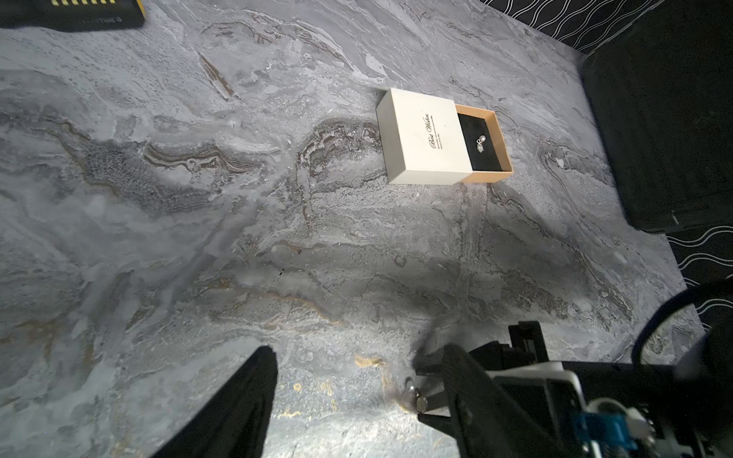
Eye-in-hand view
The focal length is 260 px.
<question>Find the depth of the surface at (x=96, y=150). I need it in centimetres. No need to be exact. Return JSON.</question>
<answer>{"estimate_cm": 19}</answer>
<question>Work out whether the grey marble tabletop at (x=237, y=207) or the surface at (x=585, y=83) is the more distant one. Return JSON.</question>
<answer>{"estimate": "surface at (x=585, y=83)"}</answer>
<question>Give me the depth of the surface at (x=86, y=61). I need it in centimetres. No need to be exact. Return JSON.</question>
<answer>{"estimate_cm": 20}</answer>
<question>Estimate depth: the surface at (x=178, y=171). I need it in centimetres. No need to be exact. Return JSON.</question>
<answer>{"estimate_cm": 21}</answer>
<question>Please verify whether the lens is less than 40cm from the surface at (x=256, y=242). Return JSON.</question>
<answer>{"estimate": true}</answer>
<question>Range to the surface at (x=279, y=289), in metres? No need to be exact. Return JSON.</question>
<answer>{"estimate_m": 0.21}</answer>
